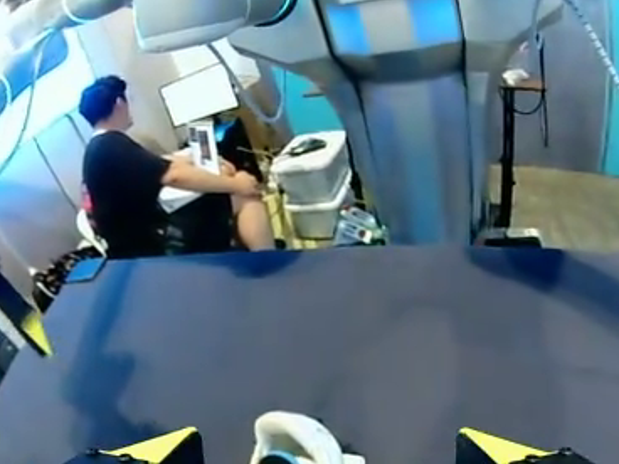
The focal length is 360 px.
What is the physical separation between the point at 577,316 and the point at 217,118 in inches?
104.53

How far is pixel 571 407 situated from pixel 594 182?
2246 millimetres

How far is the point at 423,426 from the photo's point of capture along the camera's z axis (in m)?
0.31

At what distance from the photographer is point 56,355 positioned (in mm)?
582

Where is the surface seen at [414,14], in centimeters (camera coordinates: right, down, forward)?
(14.9, -34.2, 45.5)

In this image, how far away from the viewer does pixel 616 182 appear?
5.659 feet

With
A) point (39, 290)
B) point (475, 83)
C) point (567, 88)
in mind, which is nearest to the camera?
point (475, 83)

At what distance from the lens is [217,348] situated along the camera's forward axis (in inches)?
18.79

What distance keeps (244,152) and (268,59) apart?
2058 millimetres

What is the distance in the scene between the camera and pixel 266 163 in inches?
112.73

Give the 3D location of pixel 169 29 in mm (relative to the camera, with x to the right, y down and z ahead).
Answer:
(-161, -241, 341)

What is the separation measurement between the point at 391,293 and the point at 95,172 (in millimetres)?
1191

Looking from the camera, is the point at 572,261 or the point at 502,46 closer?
the point at 572,261

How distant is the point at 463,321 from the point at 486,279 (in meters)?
0.08

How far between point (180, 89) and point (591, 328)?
8.854 ft

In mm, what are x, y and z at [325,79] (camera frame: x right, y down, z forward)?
(28, -315, 685)

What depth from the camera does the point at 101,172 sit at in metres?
1.15

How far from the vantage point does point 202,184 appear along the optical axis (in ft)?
4.13

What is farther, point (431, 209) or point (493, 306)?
point (431, 209)

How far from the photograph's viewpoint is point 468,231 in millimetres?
872

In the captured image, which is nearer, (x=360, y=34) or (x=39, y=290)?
(x=360, y=34)

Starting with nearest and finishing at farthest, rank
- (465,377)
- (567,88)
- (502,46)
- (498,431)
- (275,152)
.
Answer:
(498,431) < (465,377) < (502,46) < (567,88) < (275,152)

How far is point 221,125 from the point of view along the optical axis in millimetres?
2542
